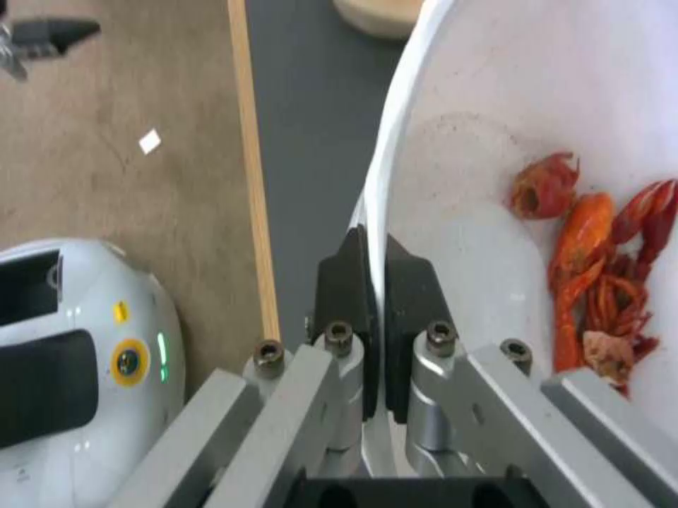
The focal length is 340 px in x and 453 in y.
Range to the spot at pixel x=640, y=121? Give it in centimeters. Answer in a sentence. The distance between the lens and the spot at pixel x=640, y=121 is 19.2 cm.
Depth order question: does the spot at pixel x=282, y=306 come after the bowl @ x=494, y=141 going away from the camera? Yes
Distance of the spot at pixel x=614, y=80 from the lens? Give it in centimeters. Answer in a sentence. Relative to the camera, the spot at pixel x=614, y=80 sits at a depth of 18.7 cm.
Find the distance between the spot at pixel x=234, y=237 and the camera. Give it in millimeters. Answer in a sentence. The range from the camera to the spot at pixel x=234, y=237 is 1144 mm.
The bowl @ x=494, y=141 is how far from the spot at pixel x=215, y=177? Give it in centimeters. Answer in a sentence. The straight-line distance between the spot at pixel x=215, y=177 and the bowl @ x=494, y=141 is 110.7 cm.
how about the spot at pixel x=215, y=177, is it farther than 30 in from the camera Yes
